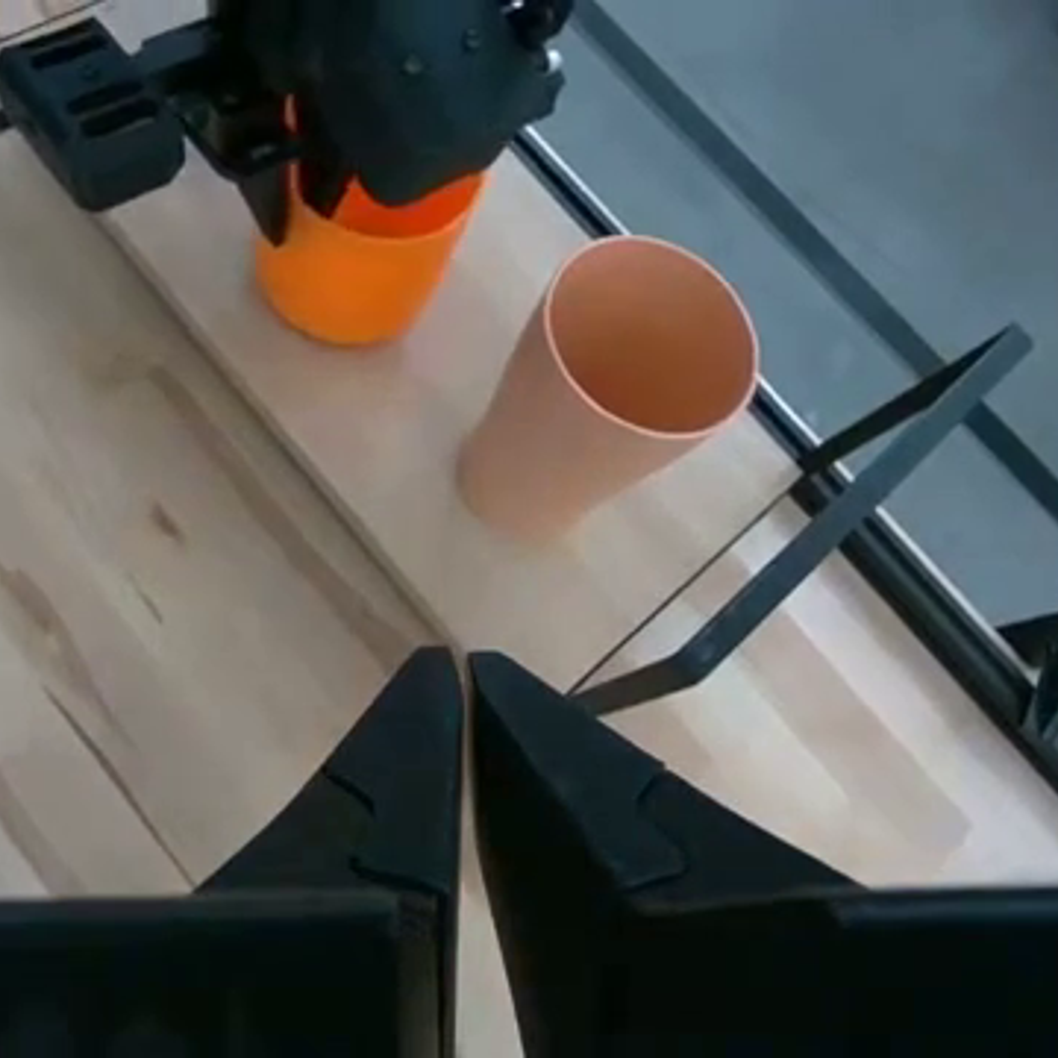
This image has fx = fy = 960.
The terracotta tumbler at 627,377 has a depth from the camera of thirty-seven centimetres.
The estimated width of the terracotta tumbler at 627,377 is seven centimetres.
